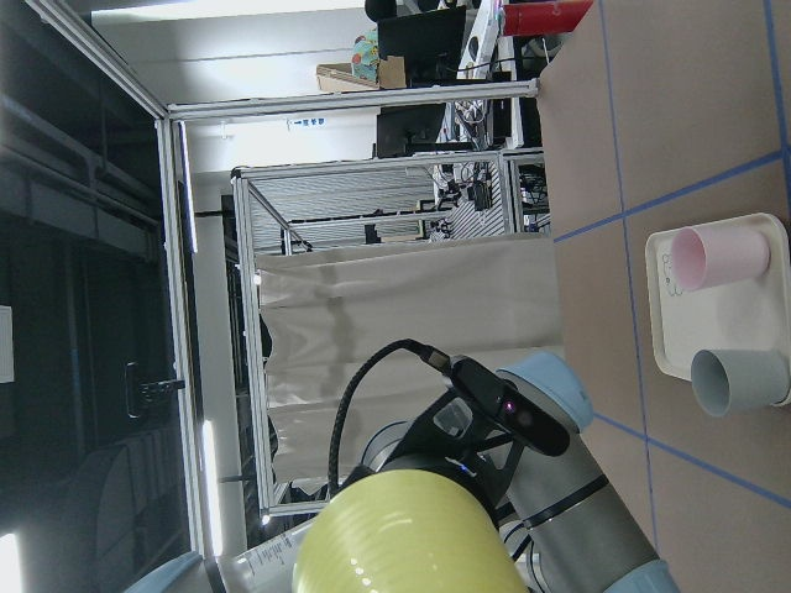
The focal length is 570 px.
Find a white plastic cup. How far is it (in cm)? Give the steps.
Position in the image: (732, 379)
Edge pixels: (740, 350), (740, 409)
Apparent size = 409 - 350 = 59 px
Actual size ~ 6.5 cm
Distance from the camera = focal length * actual size / apparent size = 570 * 6.5 / 59 = 62.8 cm
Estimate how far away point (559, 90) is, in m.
1.276
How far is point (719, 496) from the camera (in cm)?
79.8
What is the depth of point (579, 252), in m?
1.246
